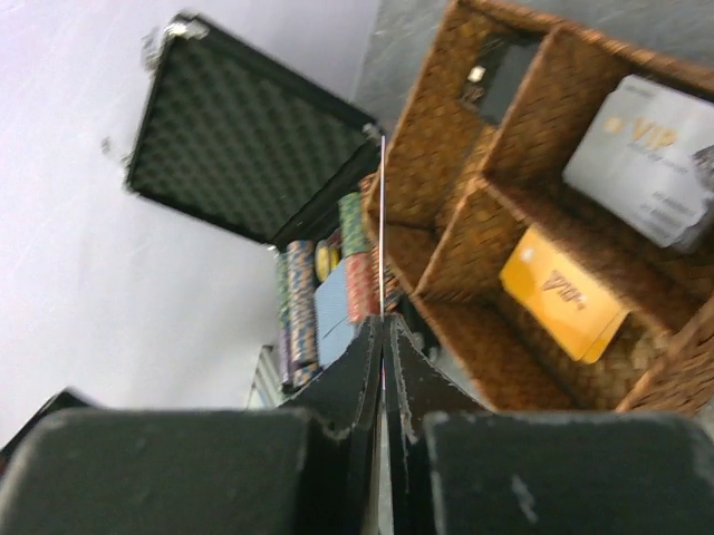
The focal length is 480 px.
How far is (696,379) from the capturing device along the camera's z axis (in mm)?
200

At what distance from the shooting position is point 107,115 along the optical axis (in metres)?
0.577

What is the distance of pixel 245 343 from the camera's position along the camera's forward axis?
793mm

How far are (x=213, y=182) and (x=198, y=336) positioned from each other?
27.0cm

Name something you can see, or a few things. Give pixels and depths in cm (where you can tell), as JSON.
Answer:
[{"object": "orange card", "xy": [561, 293], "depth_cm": 29.0}, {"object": "thin credit card", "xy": [379, 223]}]

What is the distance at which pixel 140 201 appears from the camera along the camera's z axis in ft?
2.073

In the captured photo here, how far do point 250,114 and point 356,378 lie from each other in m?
0.430

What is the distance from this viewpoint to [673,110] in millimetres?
240

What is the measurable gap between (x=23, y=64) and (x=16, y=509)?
2.085ft

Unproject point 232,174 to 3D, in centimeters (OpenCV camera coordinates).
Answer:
(-14.4, -10.9, 57.4)

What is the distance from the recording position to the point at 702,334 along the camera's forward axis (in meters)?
0.175

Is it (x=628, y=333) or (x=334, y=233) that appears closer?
(x=628, y=333)

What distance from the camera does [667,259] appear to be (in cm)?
25.6

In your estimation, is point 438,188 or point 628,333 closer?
point 628,333

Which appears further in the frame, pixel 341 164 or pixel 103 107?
pixel 103 107

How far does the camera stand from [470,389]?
381 millimetres

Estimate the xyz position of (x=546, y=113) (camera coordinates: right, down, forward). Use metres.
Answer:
(0.112, -0.091, 0.278)

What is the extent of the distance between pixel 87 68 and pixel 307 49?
0.844ft
